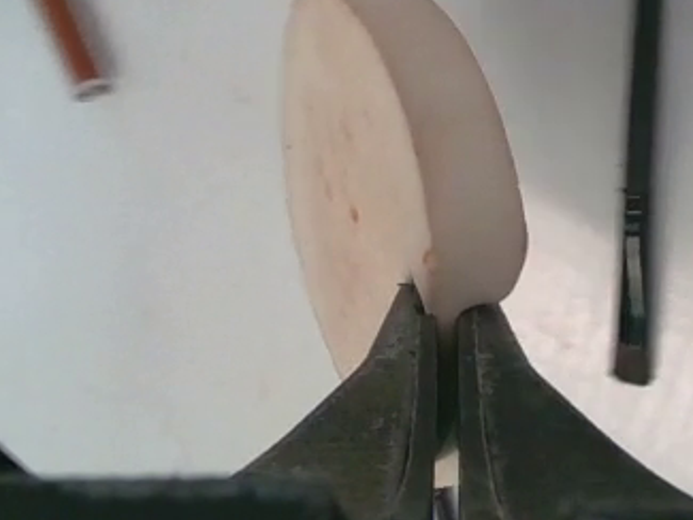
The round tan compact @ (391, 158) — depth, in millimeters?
129 mm

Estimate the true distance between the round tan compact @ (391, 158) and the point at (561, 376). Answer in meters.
0.119 m

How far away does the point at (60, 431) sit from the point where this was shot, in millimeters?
386 mm

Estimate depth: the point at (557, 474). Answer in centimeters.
7.7 cm

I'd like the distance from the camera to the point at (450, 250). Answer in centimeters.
12.2 cm

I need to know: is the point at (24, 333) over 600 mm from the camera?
no

